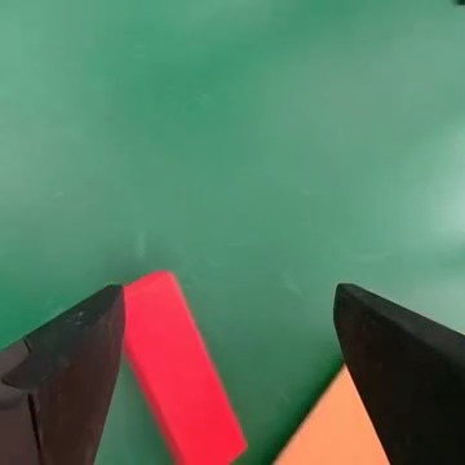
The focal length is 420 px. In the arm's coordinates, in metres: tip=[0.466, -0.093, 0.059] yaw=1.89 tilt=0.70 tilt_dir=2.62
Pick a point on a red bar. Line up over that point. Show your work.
Red bar: pixel (180, 368)
Where the gripper would land: (154, 301)
Offset right in the picture ≈ 0.011 m
Offset up in the picture ≈ -0.025 m
Picture right, in the arm's axes = (cos(yaw), sin(yaw)) = (cos(1.89), sin(1.89)) = (-0.314, 0.949)
Picture up, in the arm's axes = (-sin(yaw), cos(yaw)) = (-0.949, -0.314)
Move = offset right * picture right + offset up * picture up = 0.011 * (-0.314, 0.949) + (-0.025) * (-0.949, -0.314) = (0.020, 0.018) m
Target = tip + move = (0.466, -0.093) + (0.020, 0.018) = (0.486, -0.075) m
Length of the move = sqrt(0.020^2 + 0.018^2) = 0.027 m
Lined up before moving (within 0.02 m)? 0.027 >= 0.02, so no
